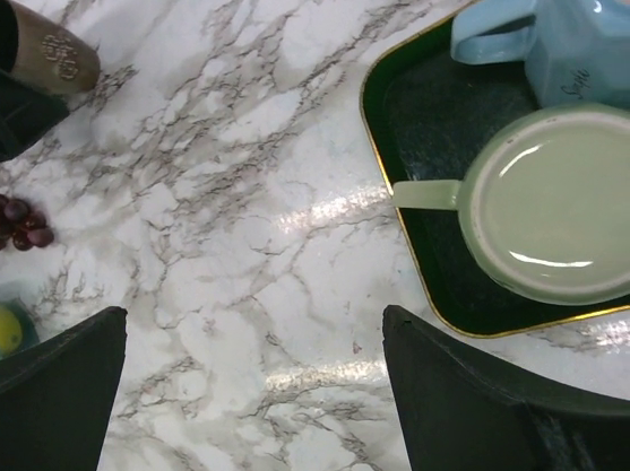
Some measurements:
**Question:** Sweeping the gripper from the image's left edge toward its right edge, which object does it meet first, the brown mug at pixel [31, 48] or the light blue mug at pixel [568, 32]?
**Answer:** the brown mug

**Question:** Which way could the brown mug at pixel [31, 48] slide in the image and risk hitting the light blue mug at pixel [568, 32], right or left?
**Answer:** right

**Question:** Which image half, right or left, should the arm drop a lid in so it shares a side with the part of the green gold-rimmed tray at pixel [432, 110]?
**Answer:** right

